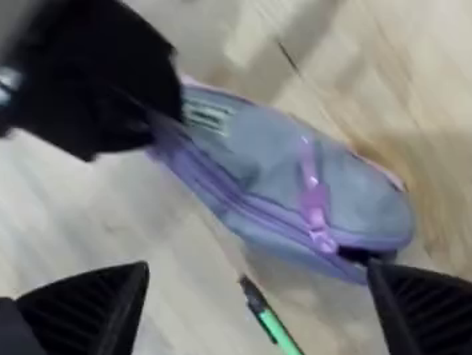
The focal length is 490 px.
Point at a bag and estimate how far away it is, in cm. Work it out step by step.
Pixel: (315, 206)
Endpoints: (152, 121), (402, 246)
Span in pixels = sqrt((402 - 152)^2 + (246 - 121)^2) = 280 px
Actual span ≈ 18.2 cm
Distance = focal length * actual span / span in pixels = 490 * 18.2 / 280 = 31.9 cm
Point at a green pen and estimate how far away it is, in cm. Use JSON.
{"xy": [259, 306], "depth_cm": 41.0}
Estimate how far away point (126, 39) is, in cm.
26.7
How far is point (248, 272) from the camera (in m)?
0.415
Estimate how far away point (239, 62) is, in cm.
38.4
